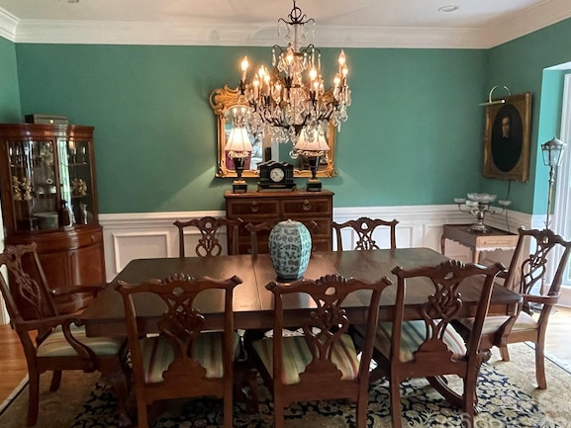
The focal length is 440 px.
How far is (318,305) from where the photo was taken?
77.0 inches

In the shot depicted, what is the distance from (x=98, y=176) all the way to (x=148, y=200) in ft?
1.76

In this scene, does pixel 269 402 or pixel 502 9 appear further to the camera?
pixel 502 9

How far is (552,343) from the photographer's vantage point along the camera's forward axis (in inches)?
135

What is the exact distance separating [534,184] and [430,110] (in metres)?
1.28

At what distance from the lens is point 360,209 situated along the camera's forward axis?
4.69 metres

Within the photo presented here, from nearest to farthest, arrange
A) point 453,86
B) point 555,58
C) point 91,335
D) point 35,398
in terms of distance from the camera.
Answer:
point 91,335 < point 35,398 < point 555,58 < point 453,86

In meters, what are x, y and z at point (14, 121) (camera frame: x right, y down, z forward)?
(-2.53, -0.87, 4.12)

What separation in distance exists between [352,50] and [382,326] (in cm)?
299

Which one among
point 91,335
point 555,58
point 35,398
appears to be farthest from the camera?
point 555,58

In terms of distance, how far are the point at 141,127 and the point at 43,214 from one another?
1.22 m

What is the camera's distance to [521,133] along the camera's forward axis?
4.17 meters

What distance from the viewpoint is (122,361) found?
2379 millimetres

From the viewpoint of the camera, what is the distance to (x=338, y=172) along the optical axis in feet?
15.2

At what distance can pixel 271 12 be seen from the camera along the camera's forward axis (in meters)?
3.85

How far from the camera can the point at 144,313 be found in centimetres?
207

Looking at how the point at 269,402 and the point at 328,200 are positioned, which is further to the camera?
the point at 328,200

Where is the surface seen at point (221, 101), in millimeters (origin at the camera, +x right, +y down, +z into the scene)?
(-633, -1110, 4354)

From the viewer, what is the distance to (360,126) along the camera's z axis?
4.60 metres

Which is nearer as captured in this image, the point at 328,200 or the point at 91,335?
the point at 91,335

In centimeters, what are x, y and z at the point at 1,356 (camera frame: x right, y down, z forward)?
(-213, 107, 331)

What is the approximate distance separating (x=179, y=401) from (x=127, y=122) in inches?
111

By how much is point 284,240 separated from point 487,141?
3210 mm
